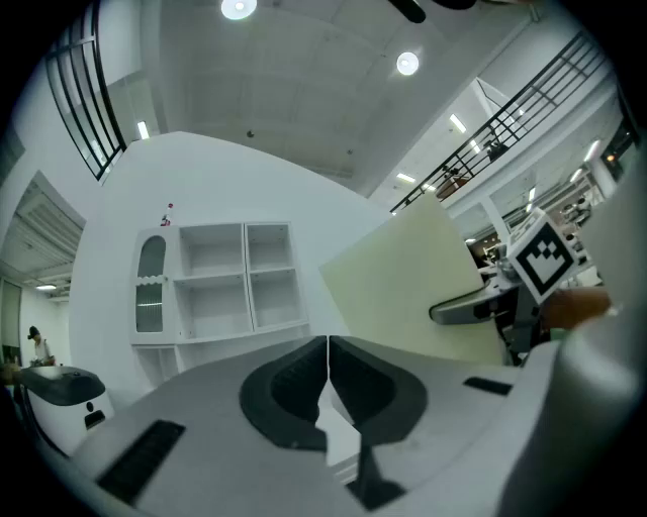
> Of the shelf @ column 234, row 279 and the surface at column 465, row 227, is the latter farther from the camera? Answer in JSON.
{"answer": true}
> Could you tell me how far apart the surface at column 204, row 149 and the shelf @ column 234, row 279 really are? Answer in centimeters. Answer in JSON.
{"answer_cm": 161.8}
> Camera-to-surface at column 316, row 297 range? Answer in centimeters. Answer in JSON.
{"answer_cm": 108.3}
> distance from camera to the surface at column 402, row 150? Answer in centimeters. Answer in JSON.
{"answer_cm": 368.9}
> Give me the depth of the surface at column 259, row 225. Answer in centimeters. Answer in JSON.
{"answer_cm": 89.0}
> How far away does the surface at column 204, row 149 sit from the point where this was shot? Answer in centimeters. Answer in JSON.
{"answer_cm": 122.1}
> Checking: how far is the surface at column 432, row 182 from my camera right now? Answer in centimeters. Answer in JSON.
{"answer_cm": 342.5}
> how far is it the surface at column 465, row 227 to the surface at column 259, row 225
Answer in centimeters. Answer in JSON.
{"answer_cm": 432.7}
